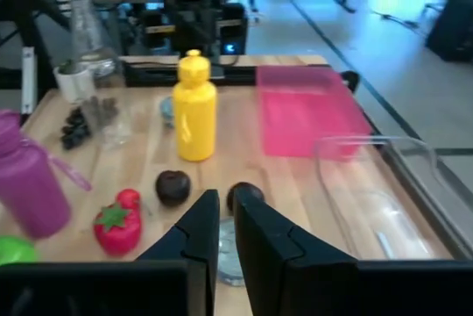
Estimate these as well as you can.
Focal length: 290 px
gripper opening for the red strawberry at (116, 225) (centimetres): 5.9
